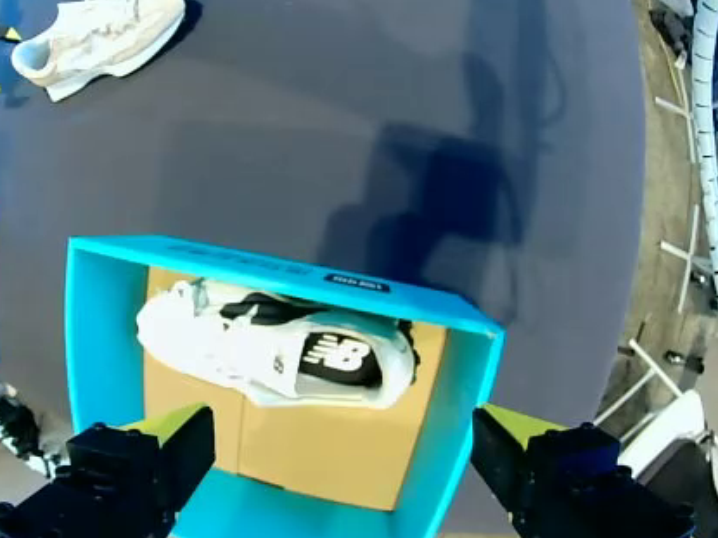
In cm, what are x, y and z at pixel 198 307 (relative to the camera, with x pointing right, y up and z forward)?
(-15.1, -3.6, 32.1)

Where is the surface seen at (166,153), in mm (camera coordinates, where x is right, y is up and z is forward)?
(-231, 142, 385)

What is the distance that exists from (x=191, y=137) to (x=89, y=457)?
1.341 feet

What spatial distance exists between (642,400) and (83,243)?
1.852 meters

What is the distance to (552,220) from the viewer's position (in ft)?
1.218

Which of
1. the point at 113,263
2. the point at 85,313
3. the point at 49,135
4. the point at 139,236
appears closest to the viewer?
the point at 85,313

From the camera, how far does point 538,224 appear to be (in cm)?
37.2

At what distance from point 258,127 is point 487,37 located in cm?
29.4

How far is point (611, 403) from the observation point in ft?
3.844

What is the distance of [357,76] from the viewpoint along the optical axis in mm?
369

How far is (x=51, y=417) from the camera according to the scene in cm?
43.2

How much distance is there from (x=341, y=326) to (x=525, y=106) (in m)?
0.319

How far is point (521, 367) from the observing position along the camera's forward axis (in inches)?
15.16

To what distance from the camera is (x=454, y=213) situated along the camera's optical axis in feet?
1.234

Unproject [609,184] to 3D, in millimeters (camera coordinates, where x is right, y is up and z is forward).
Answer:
(308, 104, 364)

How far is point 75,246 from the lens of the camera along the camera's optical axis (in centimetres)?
25.3

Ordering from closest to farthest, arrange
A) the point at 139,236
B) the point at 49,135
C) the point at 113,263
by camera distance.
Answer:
the point at 113,263, the point at 139,236, the point at 49,135

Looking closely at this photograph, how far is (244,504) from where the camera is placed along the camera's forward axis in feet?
1.172

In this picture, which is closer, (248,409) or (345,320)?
(345,320)

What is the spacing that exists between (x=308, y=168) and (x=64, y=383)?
50.5cm

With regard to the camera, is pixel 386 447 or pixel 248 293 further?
pixel 386 447

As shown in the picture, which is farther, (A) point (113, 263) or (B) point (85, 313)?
(A) point (113, 263)

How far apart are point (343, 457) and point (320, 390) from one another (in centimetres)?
15.8
